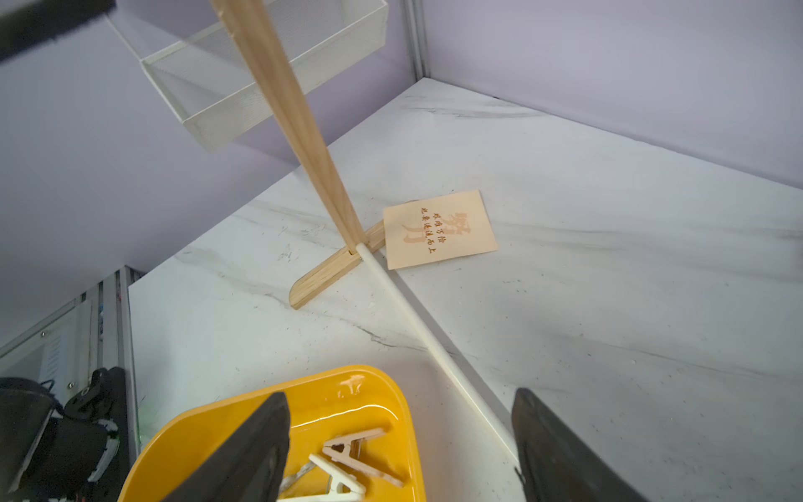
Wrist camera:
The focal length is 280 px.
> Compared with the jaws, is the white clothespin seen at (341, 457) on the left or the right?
left
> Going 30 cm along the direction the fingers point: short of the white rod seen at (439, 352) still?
No
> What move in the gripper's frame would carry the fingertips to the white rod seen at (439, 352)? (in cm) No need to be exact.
right 4, down 12, forward 14
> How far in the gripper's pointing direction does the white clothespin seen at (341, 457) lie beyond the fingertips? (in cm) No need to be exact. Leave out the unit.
8
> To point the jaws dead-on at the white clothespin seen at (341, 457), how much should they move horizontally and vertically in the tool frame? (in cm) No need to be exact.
left 5, down 18
